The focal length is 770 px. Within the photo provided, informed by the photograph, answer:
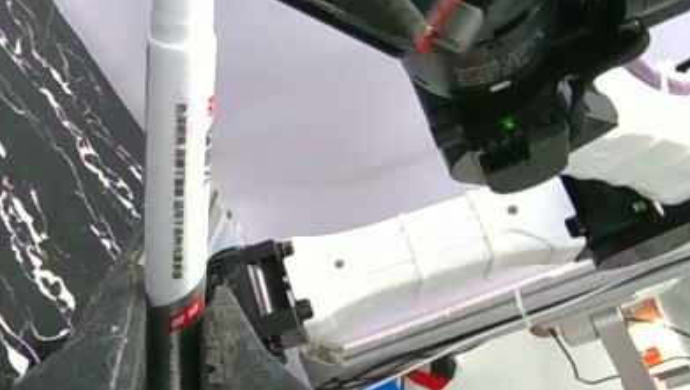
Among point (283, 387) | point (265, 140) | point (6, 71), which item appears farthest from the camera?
point (265, 140)

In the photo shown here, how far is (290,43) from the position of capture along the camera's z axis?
76.6 centimetres

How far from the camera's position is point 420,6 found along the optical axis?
0.539 ft

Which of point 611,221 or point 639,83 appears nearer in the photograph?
point 639,83

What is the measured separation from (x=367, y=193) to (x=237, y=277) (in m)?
0.334

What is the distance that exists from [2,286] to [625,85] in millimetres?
383

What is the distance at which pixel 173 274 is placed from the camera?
0.120m

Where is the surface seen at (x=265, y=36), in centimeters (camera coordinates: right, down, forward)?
(-8.1, -15.9, 76.4)

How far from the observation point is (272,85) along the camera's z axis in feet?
2.587

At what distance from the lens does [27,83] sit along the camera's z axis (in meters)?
0.605

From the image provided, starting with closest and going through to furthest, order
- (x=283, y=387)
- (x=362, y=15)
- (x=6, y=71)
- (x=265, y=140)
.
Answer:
(x=283, y=387) < (x=362, y=15) < (x=6, y=71) < (x=265, y=140)

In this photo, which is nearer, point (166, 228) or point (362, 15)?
point (166, 228)

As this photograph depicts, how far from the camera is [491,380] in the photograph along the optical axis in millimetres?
3511

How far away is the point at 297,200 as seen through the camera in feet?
2.790

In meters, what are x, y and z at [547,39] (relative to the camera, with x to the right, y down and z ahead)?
(0.068, -0.054, 0.283)

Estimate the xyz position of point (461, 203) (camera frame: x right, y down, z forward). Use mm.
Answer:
(77, 6, 554)

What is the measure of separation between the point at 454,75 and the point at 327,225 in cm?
60.4

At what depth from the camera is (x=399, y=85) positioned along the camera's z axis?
0.783 m

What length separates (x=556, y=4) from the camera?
0.908ft

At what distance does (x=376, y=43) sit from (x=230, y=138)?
2.127 ft

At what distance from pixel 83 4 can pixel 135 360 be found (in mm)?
708

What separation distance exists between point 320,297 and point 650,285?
43.7cm
